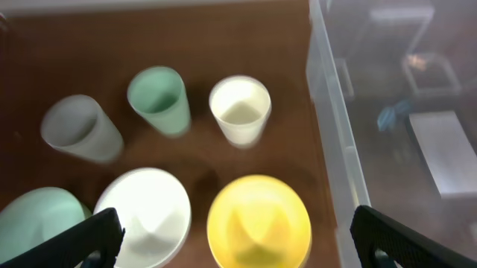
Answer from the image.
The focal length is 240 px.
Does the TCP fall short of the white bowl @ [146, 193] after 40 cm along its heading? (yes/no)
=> No
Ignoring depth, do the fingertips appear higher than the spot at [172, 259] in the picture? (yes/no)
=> Yes
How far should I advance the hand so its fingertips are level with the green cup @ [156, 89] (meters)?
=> 0.289 m
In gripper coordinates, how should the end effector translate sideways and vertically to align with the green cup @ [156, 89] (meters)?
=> Left 0.126 m and down 0.028 m
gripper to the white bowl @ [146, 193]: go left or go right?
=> Left
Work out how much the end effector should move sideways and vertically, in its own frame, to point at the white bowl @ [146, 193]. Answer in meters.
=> Left 0.127 m and down 0.146 m
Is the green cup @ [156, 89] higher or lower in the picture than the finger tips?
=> Higher
